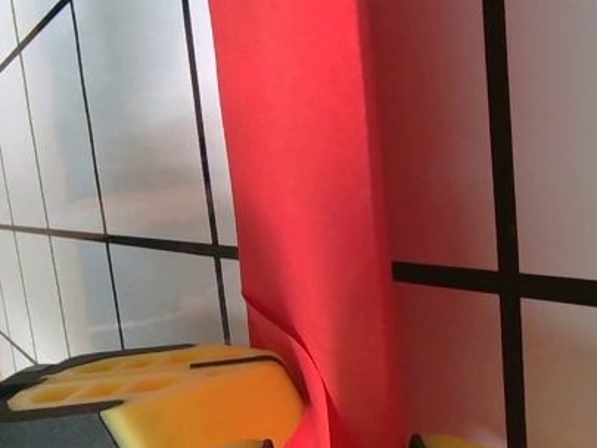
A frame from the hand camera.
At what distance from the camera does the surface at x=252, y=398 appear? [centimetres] About 12.4cm
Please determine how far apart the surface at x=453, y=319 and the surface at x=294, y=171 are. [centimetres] About 4.1cm
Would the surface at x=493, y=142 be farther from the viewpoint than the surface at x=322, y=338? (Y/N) N
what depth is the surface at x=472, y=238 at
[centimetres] About 9.6cm
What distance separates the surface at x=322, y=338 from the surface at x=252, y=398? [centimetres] About 2.5cm
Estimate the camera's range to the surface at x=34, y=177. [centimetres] About 34.3cm
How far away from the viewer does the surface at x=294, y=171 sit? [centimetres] About 11.5cm
